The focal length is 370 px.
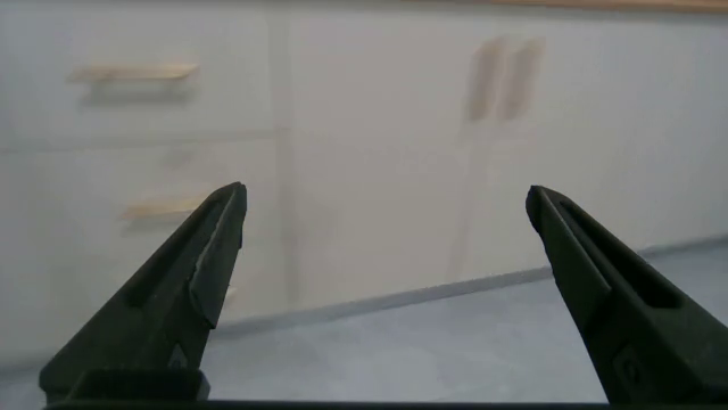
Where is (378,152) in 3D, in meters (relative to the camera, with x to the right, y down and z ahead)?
(0.030, -0.107, 0.741)

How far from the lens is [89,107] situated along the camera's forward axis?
53.7 cm

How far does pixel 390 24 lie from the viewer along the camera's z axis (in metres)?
0.606

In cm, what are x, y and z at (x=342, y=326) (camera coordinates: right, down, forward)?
(-5.4, 32.2, 99.2)

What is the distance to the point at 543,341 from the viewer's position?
990 millimetres

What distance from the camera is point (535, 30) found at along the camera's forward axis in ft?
2.300

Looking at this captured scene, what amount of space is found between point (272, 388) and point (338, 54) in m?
0.723

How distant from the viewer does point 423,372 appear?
0.894 metres

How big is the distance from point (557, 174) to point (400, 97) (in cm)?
52.0

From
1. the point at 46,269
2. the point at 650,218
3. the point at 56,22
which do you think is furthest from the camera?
the point at 650,218

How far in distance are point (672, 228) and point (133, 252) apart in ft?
5.415

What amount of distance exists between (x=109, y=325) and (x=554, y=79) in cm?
88.9

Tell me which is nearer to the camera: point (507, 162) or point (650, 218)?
point (507, 162)

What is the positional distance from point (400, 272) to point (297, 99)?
535mm

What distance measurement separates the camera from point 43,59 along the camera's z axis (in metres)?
0.492

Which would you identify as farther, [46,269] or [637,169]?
[637,169]

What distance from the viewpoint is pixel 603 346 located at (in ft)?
0.294

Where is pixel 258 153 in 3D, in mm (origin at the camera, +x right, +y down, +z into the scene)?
(-185, -93, 659)

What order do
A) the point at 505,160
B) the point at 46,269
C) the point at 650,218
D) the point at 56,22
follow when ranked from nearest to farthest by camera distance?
1. the point at 56,22
2. the point at 46,269
3. the point at 505,160
4. the point at 650,218

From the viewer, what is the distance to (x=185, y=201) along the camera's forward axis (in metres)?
0.664

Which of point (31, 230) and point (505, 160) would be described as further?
point (505, 160)

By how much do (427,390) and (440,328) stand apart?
0.187m

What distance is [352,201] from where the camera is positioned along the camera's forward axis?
2.577ft
